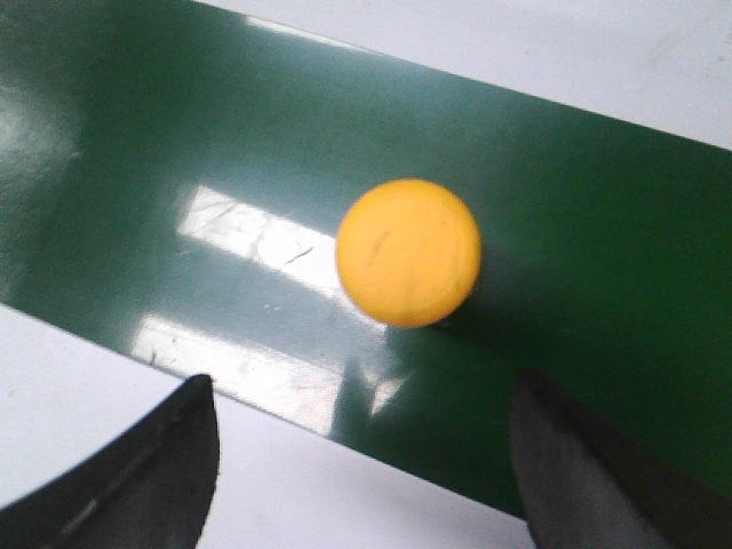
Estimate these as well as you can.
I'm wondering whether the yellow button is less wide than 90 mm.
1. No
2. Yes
2
